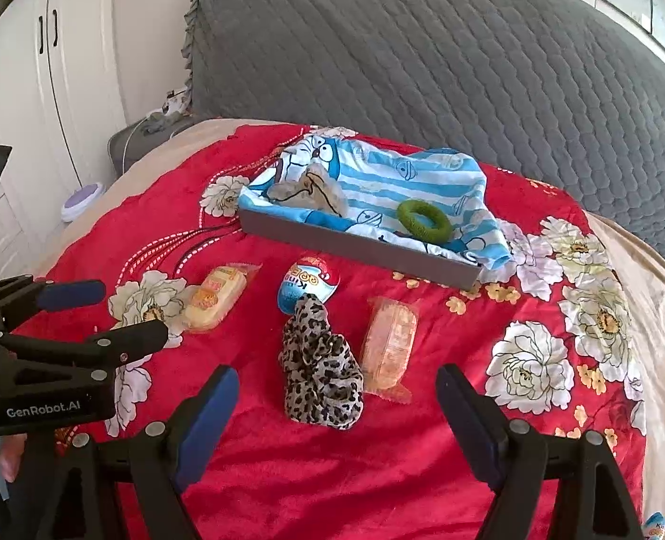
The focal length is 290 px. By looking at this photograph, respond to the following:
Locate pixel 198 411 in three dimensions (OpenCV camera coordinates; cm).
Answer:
(-4.3, 4.4, 7.8)

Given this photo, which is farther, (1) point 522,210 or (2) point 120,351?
(1) point 522,210

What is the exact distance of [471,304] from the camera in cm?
28.2

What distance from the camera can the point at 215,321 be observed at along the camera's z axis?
0.26 m

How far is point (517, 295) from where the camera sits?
0.909 ft

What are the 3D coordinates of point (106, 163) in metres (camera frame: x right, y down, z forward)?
(-1.019, -0.500, 0.953)

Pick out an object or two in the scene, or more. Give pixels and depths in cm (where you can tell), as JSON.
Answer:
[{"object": "yellow snack pack", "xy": [214, 296], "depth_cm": 26.7}, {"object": "green ring", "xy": [424, 221]}, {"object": "orange snack pack", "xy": [390, 341], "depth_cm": 23.0}, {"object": "leopard-print scrunchie", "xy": [319, 367], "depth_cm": 19.7}, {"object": "grey tray", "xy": [356, 247], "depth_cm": 32.1}]

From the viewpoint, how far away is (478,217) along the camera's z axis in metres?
0.31

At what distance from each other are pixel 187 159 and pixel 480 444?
0.61 meters

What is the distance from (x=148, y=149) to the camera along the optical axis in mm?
791

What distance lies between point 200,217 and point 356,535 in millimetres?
414

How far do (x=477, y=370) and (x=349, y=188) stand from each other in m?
0.32

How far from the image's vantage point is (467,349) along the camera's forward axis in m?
0.24

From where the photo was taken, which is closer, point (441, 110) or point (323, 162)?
point (323, 162)

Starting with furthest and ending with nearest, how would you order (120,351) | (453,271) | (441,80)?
1. (441,80)
2. (453,271)
3. (120,351)

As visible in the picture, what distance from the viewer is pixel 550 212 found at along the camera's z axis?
1.320ft

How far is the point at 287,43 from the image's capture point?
0.57 meters

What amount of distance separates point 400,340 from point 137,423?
0.828ft
